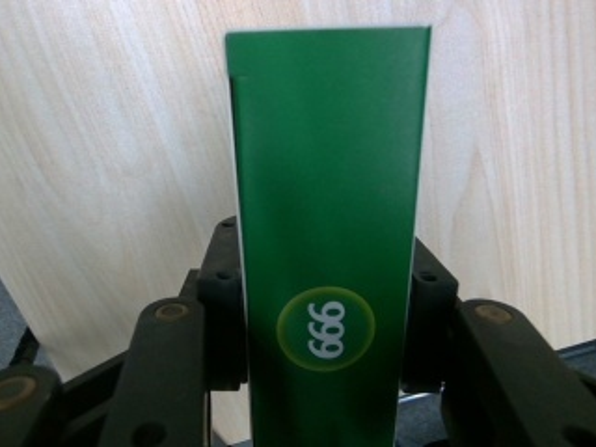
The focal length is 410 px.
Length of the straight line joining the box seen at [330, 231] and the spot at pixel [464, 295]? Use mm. Approximately 200 mm.
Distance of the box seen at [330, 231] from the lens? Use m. Close to 0.068 m.
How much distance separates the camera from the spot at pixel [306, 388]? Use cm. 7.8 cm.
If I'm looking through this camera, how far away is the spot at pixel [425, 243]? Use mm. 227 mm, roughly.
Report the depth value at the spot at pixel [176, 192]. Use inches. It's 7.9 in away.
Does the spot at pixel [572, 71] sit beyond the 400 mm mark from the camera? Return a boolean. false
